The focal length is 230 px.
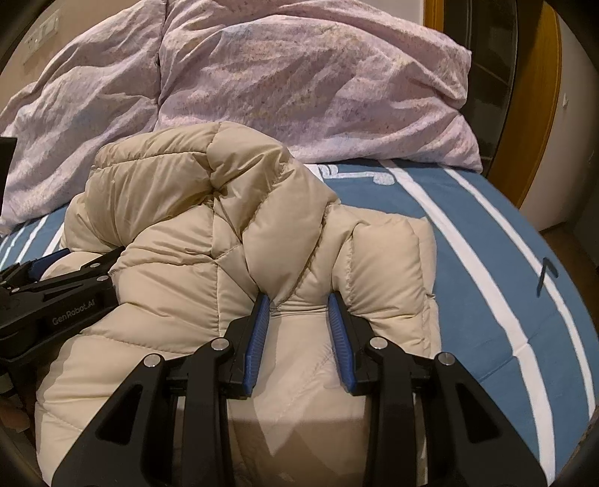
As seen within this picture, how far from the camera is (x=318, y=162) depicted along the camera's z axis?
301mm

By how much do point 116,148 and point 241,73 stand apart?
0.677 feet

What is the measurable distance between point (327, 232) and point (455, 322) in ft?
0.401

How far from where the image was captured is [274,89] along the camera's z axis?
24.7 cm

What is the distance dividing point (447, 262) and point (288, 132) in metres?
0.248

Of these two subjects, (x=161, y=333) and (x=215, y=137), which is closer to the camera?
(x=161, y=333)

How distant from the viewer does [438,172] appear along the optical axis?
319 mm

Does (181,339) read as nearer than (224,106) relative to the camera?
Yes

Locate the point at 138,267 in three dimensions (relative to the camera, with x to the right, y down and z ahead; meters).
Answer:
(-0.081, 0.012, 0.096)

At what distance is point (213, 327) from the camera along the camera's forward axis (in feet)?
0.320

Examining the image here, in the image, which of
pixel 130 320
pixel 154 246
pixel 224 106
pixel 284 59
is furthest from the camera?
pixel 224 106

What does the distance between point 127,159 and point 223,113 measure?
7.94 inches

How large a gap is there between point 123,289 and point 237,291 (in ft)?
0.202

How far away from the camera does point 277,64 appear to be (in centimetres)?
22.5

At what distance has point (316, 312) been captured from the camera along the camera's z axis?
11.7 centimetres

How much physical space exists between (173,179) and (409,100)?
327 mm

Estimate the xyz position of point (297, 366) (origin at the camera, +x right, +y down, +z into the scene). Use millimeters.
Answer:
(-1, 55, 92)

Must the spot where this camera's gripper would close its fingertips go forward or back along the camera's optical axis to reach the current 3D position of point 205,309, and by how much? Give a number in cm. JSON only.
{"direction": "back", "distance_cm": 3.1}

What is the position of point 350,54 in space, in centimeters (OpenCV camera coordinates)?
(6.7, -24.4, 21.8)

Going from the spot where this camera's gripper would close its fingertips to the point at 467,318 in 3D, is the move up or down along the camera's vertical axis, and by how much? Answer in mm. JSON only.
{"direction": "down", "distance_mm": 22}

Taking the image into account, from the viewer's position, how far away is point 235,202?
0.111m

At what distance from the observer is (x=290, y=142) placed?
294mm

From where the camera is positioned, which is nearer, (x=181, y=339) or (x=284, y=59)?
(x=181, y=339)

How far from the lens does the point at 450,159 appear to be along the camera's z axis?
1.058 feet

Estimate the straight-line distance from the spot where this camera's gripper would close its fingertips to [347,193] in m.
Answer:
0.163

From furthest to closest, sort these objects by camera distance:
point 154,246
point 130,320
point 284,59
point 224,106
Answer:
point 224,106 > point 284,59 > point 154,246 > point 130,320

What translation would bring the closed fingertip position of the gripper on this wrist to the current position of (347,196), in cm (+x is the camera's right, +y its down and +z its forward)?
(5.2, -8.9, 12.0)
